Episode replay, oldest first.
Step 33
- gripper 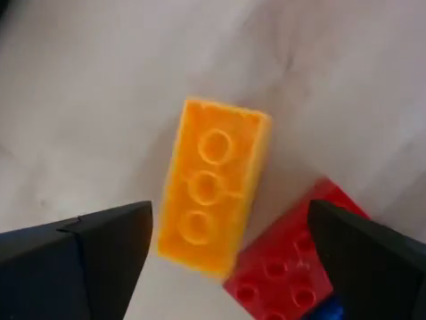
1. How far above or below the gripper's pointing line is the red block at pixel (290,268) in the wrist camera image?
down 2.0 cm
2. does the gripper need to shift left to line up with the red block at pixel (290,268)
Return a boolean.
false
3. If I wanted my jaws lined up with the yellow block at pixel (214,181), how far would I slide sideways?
left 0.6 cm
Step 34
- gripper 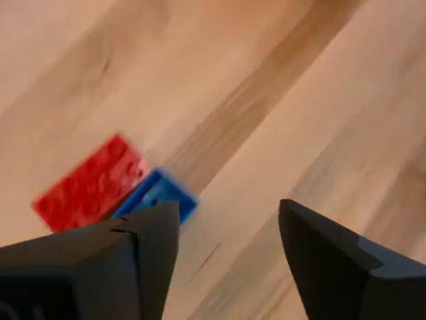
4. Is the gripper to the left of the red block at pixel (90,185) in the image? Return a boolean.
false
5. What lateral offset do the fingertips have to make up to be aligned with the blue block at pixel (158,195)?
left 3.5 cm
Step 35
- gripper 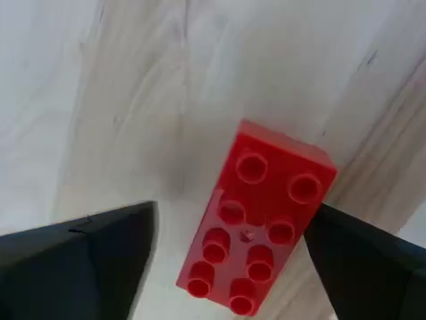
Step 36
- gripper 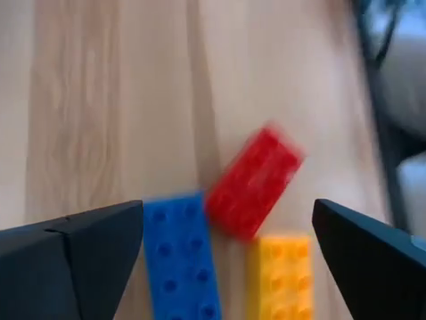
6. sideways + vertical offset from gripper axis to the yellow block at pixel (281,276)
right 3.0 cm, down 5.1 cm
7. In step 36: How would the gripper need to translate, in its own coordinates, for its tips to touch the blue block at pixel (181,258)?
left 2.1 cm, down 3.4 cm, forward 1.7 cm
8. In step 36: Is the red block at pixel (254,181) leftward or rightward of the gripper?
right
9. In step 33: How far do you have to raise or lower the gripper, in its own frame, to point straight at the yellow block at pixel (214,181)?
up 1.2 cm
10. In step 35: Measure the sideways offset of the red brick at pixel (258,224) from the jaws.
right 0.7 cm
